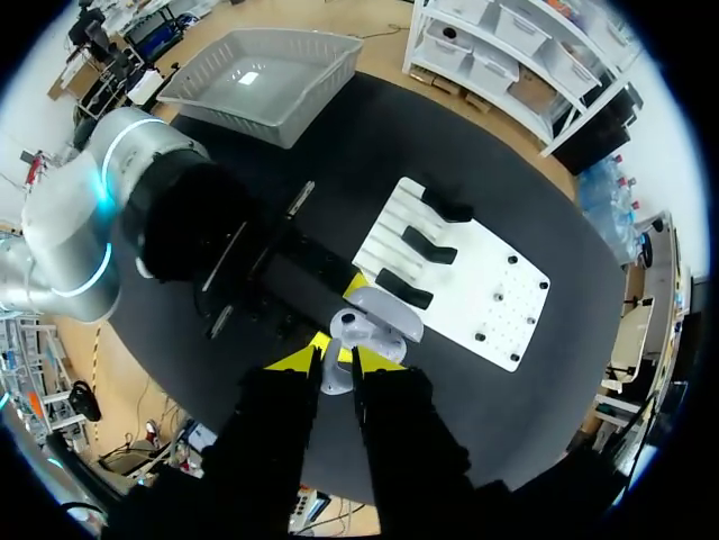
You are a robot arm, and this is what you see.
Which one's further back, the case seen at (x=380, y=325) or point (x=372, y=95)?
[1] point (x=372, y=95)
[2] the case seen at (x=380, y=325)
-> 1
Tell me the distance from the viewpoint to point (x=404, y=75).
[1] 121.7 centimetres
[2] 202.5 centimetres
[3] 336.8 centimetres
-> 1
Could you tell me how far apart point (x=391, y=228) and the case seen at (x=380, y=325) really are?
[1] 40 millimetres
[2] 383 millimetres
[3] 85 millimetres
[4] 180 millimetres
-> 4
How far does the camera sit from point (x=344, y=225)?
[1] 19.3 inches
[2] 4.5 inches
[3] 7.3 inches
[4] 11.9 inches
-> 4
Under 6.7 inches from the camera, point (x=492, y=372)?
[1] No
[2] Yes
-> 1
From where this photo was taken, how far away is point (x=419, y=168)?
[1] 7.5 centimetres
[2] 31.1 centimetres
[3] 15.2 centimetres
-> 2
